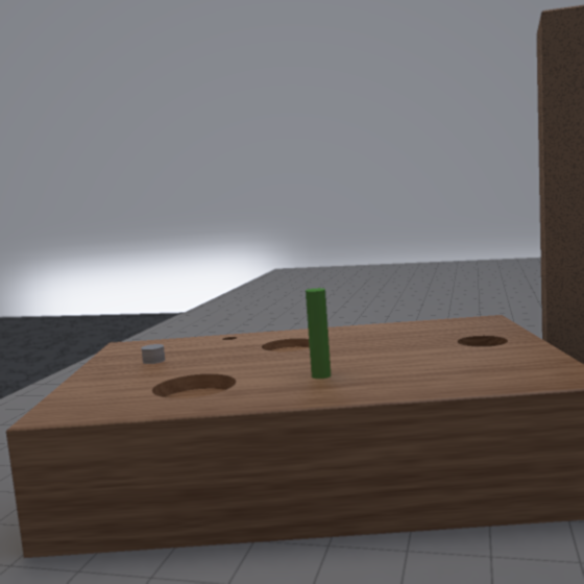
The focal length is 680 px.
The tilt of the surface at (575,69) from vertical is 0°.
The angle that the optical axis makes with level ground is 9°.
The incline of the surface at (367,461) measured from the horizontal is 90°.
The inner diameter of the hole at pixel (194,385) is 3.0 cm.
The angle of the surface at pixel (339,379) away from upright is 90°.
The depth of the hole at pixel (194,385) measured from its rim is 0.6 cm.
